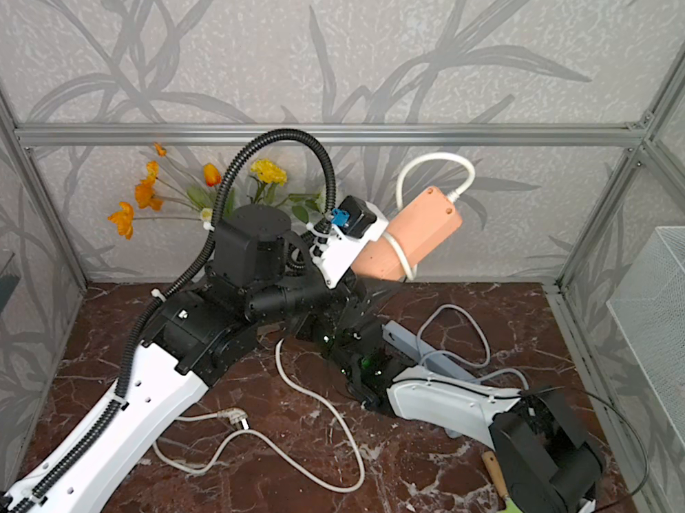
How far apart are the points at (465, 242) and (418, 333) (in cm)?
28.2
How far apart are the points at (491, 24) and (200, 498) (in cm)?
94.6
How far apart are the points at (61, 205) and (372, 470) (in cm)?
85.0
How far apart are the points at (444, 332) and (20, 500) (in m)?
0.921
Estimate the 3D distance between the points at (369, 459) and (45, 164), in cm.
86.6
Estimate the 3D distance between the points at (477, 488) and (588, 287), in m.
0.597
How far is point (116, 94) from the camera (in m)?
0.919
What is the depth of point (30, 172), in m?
1.000
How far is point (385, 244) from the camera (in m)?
0.570
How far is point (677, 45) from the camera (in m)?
0.859
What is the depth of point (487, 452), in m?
0.935
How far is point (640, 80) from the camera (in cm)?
90.5
